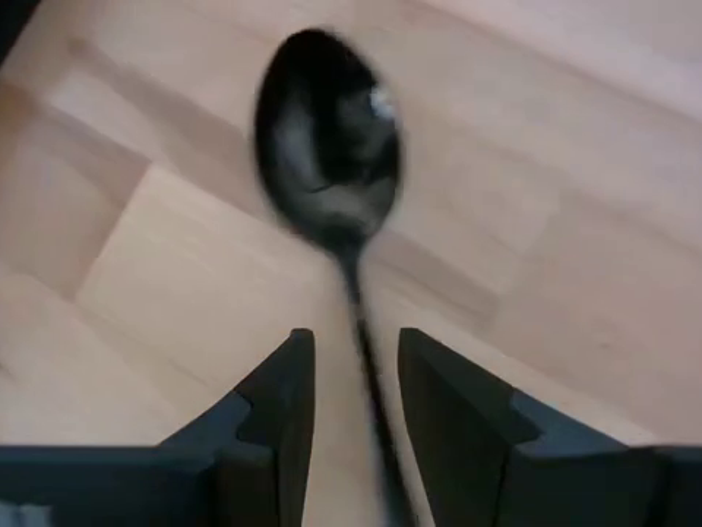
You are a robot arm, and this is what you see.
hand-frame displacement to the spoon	left 0.1 inches, up 1.6 inches, forward 1.6 inches
